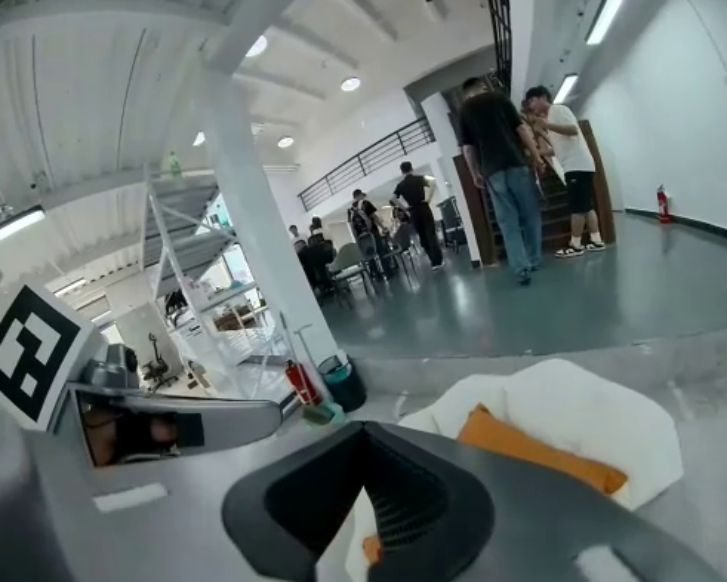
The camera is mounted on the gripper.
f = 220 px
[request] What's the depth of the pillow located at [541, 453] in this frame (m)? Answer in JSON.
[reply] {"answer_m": 0.31}
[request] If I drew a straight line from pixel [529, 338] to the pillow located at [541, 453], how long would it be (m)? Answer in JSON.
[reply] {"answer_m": 0.81}
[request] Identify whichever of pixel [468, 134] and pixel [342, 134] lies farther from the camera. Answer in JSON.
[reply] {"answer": "pixel [342, 134]"}
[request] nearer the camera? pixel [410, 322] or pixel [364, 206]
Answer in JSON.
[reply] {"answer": "pixel [410, 322]"}
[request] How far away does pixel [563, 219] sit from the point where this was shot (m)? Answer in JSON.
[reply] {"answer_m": 2.08}
